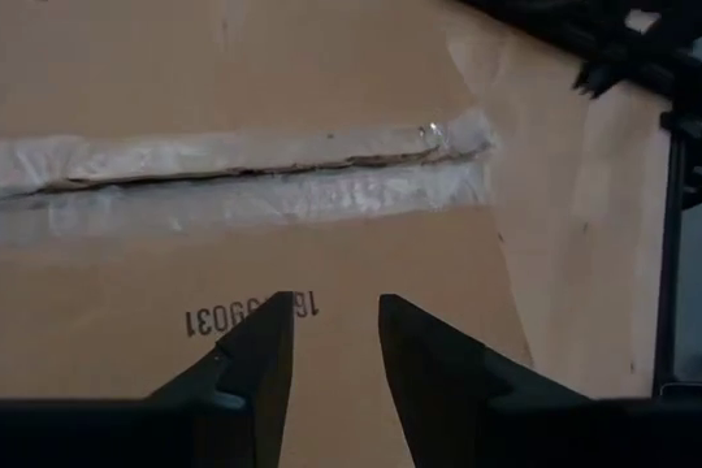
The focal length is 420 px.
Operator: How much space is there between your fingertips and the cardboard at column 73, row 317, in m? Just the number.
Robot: 0.15
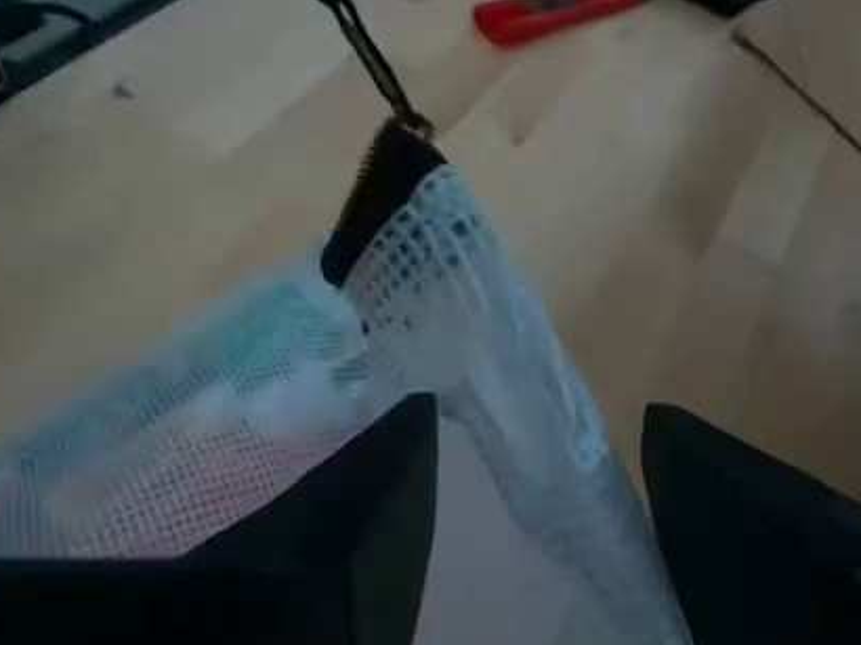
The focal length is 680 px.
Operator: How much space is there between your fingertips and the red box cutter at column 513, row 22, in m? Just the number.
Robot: 0.44
